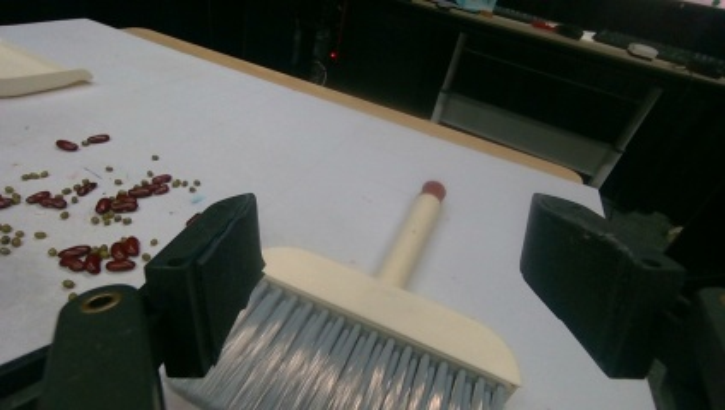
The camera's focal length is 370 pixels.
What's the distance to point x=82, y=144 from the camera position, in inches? 12.4 inches.
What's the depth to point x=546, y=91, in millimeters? 1501 millimeters.
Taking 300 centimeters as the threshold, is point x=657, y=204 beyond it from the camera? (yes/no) No.
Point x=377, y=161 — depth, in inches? 15.4 inches.
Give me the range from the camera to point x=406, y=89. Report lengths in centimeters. 179.7 centimeters.
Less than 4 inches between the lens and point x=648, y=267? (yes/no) Yes.
